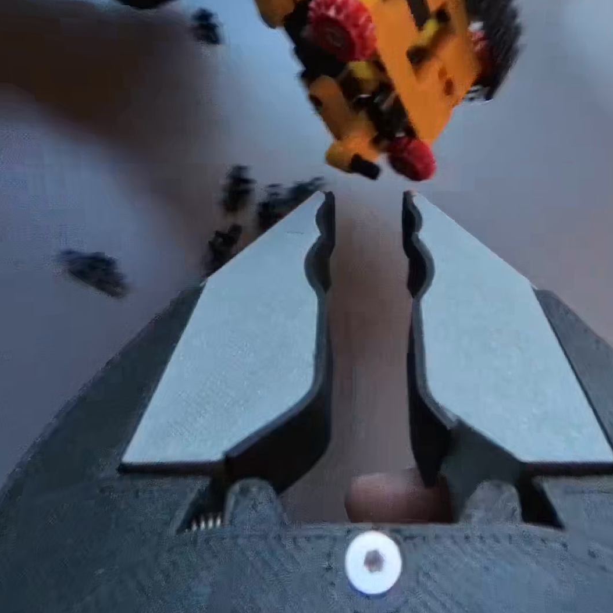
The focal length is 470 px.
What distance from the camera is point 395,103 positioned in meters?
0.123

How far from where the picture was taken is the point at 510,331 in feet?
0.268

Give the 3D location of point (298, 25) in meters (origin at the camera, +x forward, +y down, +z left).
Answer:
(0.125, -0.081, 0.001)

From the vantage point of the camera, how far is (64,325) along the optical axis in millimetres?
177

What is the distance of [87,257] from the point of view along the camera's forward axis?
0.180 meters

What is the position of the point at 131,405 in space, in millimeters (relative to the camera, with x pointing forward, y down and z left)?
(78, 14, 25)

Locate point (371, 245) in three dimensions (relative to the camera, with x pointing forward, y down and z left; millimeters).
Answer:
(194, -27, -30)

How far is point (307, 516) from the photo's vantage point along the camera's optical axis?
16.6 cm

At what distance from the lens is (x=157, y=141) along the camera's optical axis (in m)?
0.199

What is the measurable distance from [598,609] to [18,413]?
16.9 cm

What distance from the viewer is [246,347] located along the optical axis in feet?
0.279

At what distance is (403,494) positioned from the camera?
0.517ft

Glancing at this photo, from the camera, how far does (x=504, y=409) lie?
70 millimetres
